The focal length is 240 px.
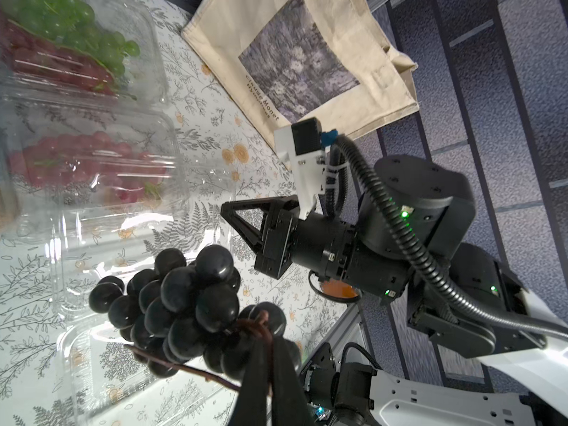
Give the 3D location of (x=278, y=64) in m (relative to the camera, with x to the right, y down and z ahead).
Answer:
(-0.011, -0.245, 0.422)

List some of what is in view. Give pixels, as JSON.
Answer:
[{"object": "stem", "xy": [180, 367]}]

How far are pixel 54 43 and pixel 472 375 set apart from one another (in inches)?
37.95

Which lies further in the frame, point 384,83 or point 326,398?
point 326,398

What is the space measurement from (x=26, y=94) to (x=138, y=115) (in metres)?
0.117

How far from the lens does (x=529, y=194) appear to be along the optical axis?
52.1cm

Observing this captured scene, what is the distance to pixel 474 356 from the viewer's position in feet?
0.638

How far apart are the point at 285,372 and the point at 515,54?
27.90 inches

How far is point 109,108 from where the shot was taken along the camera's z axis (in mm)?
303

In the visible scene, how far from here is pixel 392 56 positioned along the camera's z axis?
44.7 centimetres

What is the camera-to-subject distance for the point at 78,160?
265 mm

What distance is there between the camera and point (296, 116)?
514 mm

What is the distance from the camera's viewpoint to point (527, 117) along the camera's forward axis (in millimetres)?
506

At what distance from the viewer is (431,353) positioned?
2.207ft

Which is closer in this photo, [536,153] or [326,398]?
[326,398]

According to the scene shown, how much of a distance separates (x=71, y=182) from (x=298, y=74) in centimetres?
37.5

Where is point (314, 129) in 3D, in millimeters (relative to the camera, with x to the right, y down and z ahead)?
(27, -71, 222)

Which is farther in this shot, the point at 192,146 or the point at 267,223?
the point at 192,146
